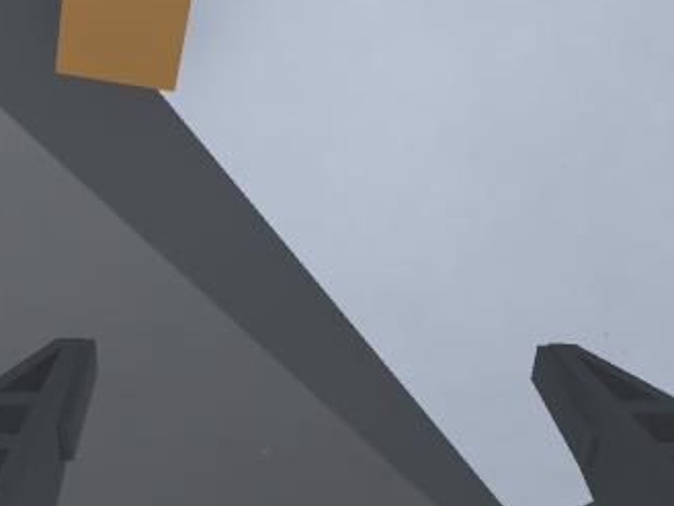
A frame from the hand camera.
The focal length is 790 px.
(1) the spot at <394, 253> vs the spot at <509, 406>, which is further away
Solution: the spot at <509, 406>
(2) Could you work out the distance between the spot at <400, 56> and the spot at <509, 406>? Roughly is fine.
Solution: approx. 6 inches
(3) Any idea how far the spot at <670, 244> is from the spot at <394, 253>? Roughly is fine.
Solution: approx. 4 inches
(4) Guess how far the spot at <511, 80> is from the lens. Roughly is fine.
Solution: approx. 10 inches
